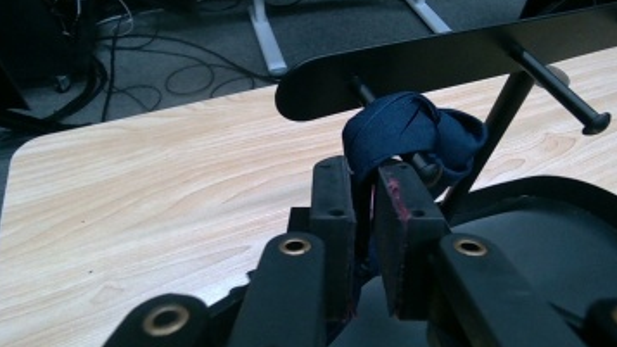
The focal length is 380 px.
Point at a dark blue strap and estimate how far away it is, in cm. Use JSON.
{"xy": [400, 126], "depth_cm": 9.6}
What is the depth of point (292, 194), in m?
0.32
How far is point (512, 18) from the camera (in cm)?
166.9
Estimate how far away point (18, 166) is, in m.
0.32
